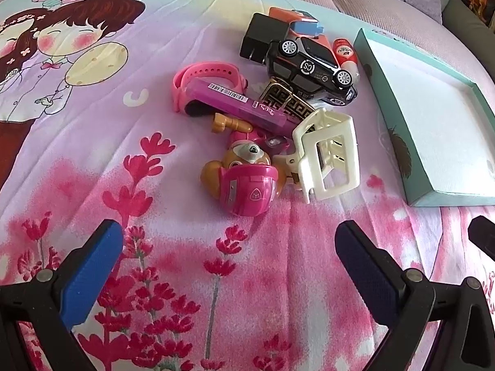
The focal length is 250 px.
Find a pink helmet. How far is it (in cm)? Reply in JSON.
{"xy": [248, 187], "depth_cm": 12.5}
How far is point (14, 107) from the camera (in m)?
0.163
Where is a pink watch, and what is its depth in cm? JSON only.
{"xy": [207, 69], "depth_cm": 20.8}
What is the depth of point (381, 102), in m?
0.221
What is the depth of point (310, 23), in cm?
23.8
